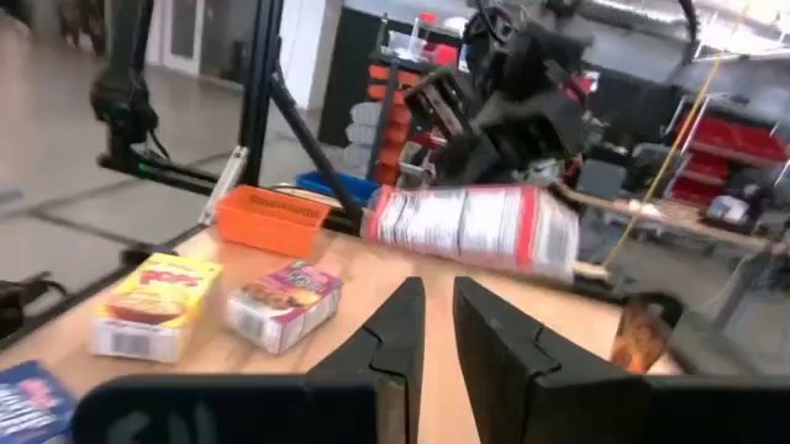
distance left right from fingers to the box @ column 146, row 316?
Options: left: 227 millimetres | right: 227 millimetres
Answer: left: 227 millimetres
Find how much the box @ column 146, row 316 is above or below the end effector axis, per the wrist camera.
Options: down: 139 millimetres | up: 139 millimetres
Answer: down: 139 millimetres
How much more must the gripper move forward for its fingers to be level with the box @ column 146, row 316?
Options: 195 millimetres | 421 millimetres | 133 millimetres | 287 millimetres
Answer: 195 millimetres
